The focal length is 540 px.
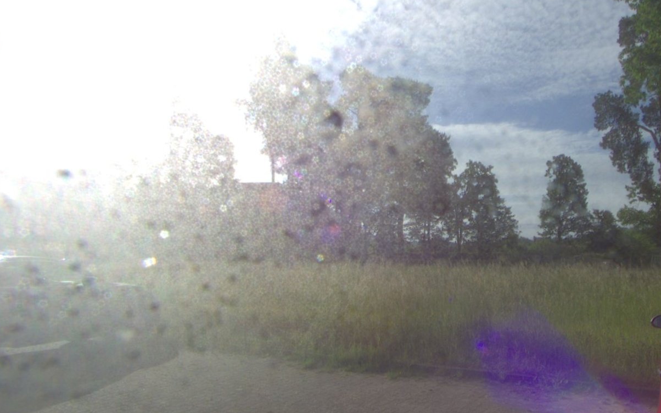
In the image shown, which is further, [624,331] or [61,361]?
[61,361]

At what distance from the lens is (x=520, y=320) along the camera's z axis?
8993mm

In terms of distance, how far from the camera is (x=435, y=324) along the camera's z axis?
26.4ft

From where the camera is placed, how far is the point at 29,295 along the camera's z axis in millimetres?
8682

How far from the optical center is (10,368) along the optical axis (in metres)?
8.12

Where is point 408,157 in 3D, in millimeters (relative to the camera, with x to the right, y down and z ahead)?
(8544, -5135, 58574)

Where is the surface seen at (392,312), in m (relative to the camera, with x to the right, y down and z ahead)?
(0.99, 1.62, 8.42)

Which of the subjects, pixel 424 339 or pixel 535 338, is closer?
pixel 535 338

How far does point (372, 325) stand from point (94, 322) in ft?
15.4

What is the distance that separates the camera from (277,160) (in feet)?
181

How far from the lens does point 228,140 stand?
7664cm

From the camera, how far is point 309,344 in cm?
863

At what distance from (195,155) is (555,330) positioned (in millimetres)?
73959

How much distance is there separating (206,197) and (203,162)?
648 cm

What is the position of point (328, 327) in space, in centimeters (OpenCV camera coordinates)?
(-4, 196, 901)

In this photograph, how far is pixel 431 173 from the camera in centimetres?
5517

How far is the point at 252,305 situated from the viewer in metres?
10.3

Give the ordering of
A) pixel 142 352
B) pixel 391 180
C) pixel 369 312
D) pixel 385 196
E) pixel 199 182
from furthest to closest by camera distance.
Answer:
pixel 199 182 → pixel 385 196 → pixel 391 180 → pixel 142 352 → pixel 369 312

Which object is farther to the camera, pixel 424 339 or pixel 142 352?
pixel 142 352

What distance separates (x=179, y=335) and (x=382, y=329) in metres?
3.96

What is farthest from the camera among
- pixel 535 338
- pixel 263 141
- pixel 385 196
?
pixel 385 196

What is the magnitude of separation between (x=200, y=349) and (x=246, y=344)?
839 millimetres

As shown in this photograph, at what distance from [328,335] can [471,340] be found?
245cm
